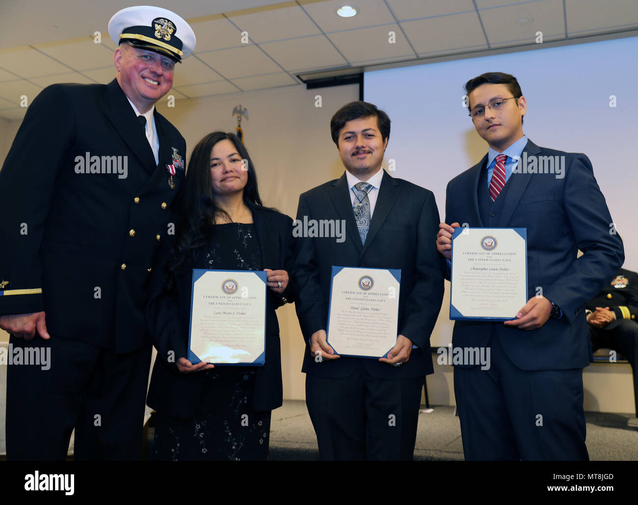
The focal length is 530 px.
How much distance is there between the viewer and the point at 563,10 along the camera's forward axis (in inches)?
180

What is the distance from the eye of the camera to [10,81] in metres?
6.39

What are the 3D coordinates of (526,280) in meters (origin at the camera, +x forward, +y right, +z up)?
(1.81, 0.71, -0.10)

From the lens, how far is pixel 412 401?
203cm

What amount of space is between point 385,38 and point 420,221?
3.59 m

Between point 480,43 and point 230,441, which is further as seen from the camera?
point 480,43

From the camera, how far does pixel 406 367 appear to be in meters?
2.02

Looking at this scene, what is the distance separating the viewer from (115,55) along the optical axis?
6.56 feet

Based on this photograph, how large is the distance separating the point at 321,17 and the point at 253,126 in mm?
1888

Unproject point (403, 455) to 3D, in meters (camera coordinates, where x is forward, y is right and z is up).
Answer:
(2.00, 0.32, -0.77)

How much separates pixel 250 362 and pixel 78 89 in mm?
1139

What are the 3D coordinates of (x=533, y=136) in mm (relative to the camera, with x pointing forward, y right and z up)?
(5062, 2045, 1110)

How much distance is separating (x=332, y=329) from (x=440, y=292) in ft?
1.52

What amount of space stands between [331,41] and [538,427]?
4.45 metres

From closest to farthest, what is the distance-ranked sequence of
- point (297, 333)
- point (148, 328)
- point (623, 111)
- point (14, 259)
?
point (14, 259) → point (148, 328) → point (623, 111) → point (297, 333)

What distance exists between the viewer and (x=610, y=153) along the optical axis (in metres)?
4.90

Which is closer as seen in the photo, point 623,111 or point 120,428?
point 120,428

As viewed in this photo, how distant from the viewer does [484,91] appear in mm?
2062

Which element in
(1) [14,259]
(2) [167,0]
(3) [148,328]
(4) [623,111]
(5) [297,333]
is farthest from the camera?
(5) [297,333]

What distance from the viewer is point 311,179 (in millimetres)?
6141

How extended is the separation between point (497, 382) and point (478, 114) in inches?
40.3

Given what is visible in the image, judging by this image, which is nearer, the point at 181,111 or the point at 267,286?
the point at 267,286

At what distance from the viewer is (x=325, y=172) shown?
6.09 metres
